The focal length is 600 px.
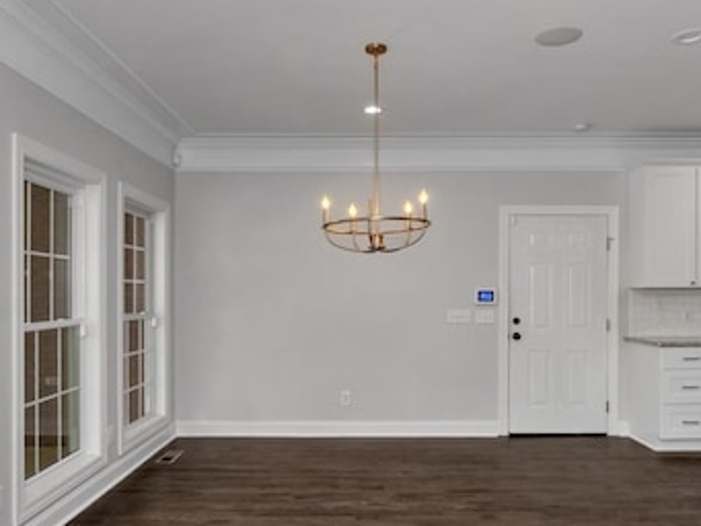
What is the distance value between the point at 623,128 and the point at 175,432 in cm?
471

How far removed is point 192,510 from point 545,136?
4121 millimetres

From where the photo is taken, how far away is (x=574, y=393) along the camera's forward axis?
17.5 feet

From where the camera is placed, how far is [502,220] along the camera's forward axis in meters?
5.41

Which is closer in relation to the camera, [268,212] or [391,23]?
[391,23]

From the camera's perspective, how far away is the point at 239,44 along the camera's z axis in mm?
3371

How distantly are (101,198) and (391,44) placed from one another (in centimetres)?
206

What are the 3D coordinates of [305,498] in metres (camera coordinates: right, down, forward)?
(-0.29, 1.52, 3.78)

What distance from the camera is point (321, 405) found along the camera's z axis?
5.38 metres

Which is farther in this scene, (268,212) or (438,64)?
(268,212)

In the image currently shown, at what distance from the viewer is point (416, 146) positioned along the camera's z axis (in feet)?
17.7

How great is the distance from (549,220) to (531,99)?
57.0 inches

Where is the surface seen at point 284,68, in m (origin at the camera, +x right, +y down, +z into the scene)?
(-0.40, -1.17, 3.73)

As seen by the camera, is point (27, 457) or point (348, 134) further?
point (348, 134)

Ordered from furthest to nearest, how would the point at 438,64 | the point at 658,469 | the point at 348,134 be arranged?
the point at 348,134 → the point at 658,469 → the point at 438,64

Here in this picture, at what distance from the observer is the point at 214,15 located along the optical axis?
303cm

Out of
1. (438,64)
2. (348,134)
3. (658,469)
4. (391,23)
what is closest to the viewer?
(391,23)

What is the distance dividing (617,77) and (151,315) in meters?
3.95

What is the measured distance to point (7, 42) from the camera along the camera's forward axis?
115 inches

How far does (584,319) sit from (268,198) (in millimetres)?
3071

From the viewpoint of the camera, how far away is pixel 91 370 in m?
3.83

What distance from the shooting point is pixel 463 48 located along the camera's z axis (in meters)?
3.41

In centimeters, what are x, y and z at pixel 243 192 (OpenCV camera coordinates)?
(-96, -63, 549)
